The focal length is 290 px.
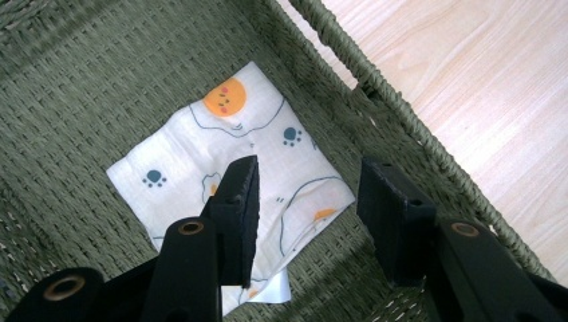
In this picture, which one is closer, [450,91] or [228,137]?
[228,137]

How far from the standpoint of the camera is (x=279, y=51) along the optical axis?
0.241m

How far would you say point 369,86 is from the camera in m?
0.148

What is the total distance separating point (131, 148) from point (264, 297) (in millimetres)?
166

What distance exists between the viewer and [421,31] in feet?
0.854

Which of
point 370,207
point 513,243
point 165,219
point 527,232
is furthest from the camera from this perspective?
point 527,232

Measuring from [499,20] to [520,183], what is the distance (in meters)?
0.147

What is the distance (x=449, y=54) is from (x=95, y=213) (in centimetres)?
33.9

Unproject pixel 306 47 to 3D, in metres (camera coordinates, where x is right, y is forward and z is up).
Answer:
(0.014, 0.185, 0.072)

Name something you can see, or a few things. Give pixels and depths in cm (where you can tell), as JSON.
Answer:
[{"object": "cloth", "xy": [228, 154]}, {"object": "basket", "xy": [81, 74], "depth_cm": 25.1}]

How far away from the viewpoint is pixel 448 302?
0.062 meters

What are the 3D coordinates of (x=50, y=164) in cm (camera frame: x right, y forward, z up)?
(-20.0, 24.6, -0.3)

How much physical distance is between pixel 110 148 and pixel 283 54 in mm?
167

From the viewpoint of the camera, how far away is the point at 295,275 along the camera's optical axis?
0.241 meters

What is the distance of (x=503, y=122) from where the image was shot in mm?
257

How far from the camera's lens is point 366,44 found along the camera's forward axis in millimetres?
259

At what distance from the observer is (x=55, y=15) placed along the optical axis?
0.831 ft

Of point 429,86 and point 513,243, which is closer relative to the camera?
point 513,243
